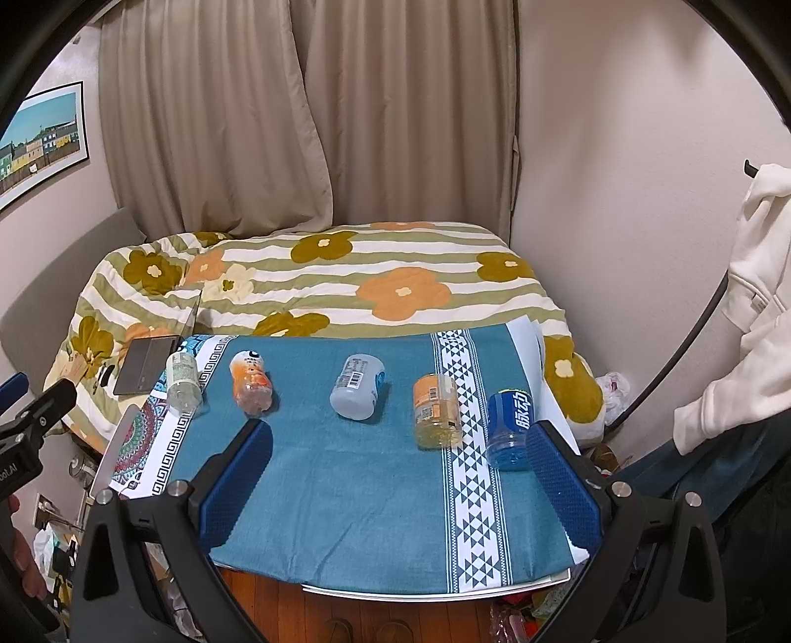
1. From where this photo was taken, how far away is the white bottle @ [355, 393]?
The depth is 37.6 centimetres.
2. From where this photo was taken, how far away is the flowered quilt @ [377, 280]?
The depth is 101.0 centimetres.
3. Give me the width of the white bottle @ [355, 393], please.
5.8 centimetres or so.
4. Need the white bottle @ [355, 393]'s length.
That's around 9.2 centimetres.
